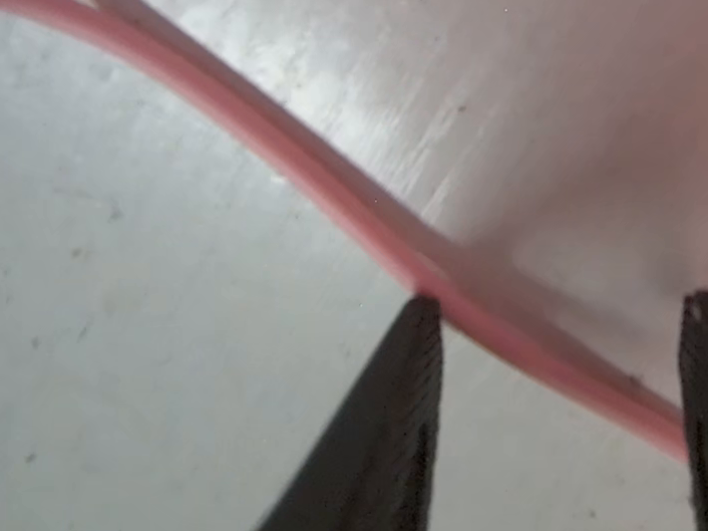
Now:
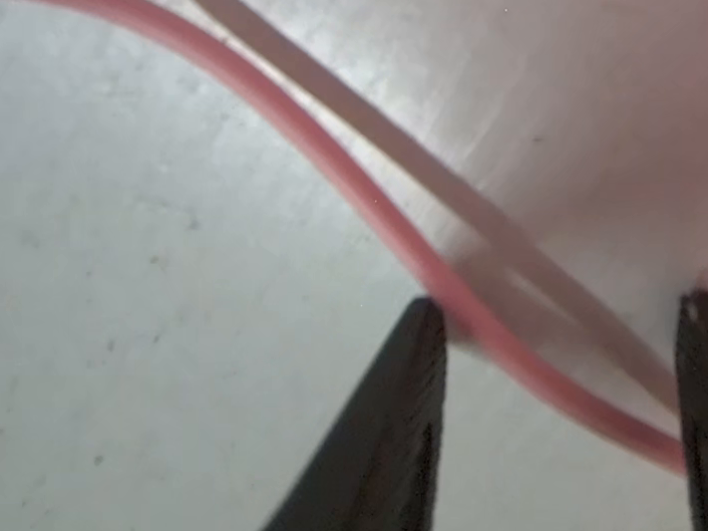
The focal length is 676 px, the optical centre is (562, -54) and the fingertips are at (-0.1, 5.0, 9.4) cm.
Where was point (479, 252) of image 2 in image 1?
[413, 222]
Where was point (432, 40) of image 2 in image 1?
[352, 15]
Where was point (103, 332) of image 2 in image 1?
[27, 330]
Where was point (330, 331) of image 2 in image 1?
[265, 310]
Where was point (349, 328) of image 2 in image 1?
[284, 305]
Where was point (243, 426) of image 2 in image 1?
[180, 411]
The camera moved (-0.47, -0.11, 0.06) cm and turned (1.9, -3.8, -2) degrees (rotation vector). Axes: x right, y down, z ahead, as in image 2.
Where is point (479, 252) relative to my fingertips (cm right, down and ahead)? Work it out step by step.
Match in image 1: (413, 222)
Lens distortion: small
With the camera's turn undone = (413, 222) rotated by (-1.9, 3.8, 2) degrees = (448, 240)
Shift in x = 448 - 479 = -31 px
Pixels from centre = 448 - 562 = -114 px
Depth = (focal length * move right - pixels from centre * move ahead) / shift = (676 * (-0.47) - (-114) * 0.06) / (-31) = (-317.72 - (-6.84)) / (-31) = -310.88 / (-31) = 10.0 cm
Right of the camera: about -1.2 cm
Down from the camera: about 4.2 cm
From the fingertips = (right, down, depth) - fingertips = (-1.2, 4.2, 10.0) - (-0.1, 5.0, 9.4) = (-1.1, -0.8, 0.6) cm
Is that point where the fingertips would close? maybe
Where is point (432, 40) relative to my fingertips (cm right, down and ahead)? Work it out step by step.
Match in image 1: (352, 15)
Lens distortion: small
With the camera's turn undone = (352, 15) rotated by (-1.9, 3.8, 2) degrees = (397, 30)
Shift in x = 397 - 432 = -35 px
Pixels from centre = 397 - 562 = -165 px
Depth = (focal length * move right - pixels from centre * move ahead) / shift = (676 * (-0.47) - (-165) * 0.06) / (-35) = (-317.72 - (-9.9)) / (-35) = -307.82 / (-35) = 8.8 cm
Right of the camera = (x - centre x) * depth / focal length = (432 - 562) * 8.8 / 676 = -1.7 cm
Down from the camera = (y - centre y) * depth / focal length = (40 - (-54)) * 8.8 / 676 = 1.2 cm
From the fingertips = (right, down, depth) - fingertips = (-1.7, 1.2, 8.8) - (-0.1, 5.0, 9.4) = (-1.6, -3.8, -0.6) cm
Is that point where the fingertips would close? no
